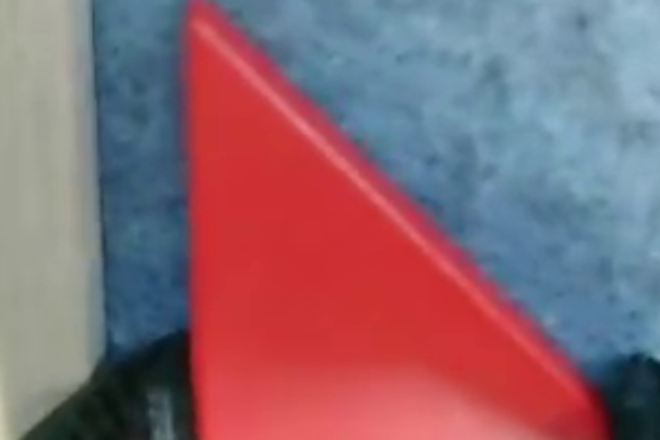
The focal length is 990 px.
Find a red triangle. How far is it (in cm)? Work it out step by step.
Position in the image: (388, 416)
Edge pixels: (194, 356), (557, 349)
Size in the image = √((557 − 194)² + (356 − 349)²) = 363 px
Real size ≈ 4.0 cm
Depth = focal length × real size ÷ size in the image = 990 × 4.0 ÷ 363 = 10.9 cm
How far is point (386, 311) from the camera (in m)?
0.105
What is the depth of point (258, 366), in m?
0.107
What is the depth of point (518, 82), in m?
0.103
